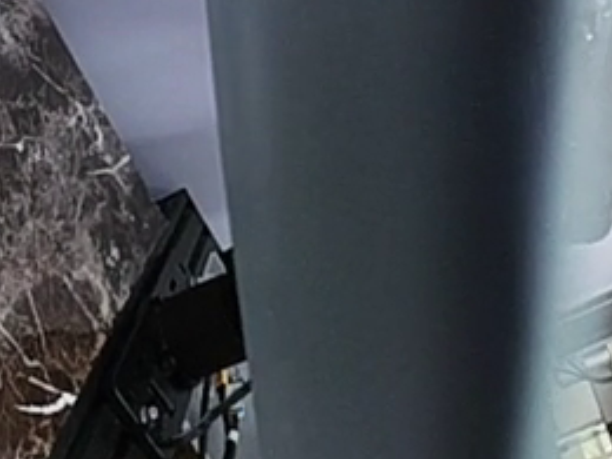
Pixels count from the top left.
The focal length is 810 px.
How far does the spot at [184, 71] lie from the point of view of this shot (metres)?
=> 0.703 metres
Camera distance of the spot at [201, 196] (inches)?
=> 29.4 inches
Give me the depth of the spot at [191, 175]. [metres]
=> 0.740 metres
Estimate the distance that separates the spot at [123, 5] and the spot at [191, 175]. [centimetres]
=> 16.7 centimetres
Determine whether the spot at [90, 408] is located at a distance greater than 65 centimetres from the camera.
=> No
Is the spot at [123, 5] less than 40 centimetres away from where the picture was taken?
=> No
